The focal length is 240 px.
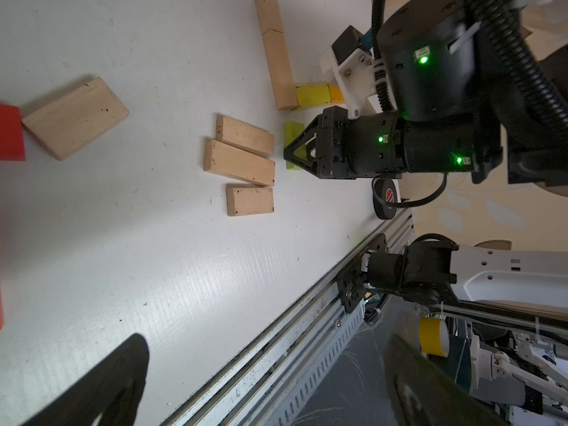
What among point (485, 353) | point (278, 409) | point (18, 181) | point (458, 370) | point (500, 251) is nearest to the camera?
point (18, 181)

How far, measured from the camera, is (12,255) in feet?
0.452

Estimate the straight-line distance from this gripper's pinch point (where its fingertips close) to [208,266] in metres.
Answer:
0.159

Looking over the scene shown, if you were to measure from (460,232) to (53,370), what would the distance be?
786mm

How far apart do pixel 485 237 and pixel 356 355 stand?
1.437ft

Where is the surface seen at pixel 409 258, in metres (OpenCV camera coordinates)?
(0.207, 0.071, 0.414)

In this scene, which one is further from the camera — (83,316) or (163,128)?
(163,128)

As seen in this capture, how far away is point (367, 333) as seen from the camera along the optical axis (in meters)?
0.473

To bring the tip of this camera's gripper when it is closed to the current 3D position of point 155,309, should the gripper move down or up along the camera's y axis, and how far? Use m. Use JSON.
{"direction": "down", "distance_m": 0.028}

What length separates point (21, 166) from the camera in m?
0.142

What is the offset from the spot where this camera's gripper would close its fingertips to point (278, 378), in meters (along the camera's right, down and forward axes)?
(0.000, 0.146, 0.206)

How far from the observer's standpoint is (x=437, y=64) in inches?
6.33

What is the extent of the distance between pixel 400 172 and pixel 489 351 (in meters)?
1.294

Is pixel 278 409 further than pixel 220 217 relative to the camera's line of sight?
Yes

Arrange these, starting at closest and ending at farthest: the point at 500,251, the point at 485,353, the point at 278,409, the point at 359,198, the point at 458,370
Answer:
the point at 278,409 < the point at 500,251 < the point at 359,198 < the point at 458,370 < the point at 485,353

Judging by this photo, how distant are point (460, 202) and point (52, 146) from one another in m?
0.762

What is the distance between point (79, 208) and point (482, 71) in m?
0.291

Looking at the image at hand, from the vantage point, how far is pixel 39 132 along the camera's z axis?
0.462 ft

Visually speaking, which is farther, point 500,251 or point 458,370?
point 458,370

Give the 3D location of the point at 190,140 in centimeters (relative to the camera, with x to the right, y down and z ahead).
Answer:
(-9.3, -6.7, 22.9)

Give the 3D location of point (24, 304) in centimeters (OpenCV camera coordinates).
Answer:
(-16.9, 5.6, 14.1)

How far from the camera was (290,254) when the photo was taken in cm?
32.8

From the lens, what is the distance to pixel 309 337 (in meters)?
0.349

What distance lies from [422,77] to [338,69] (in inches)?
5.00

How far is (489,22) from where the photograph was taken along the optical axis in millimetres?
145

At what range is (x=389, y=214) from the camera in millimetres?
542

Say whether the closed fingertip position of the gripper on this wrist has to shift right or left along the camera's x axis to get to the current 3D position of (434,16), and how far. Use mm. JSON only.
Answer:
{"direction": "right", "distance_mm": 99}
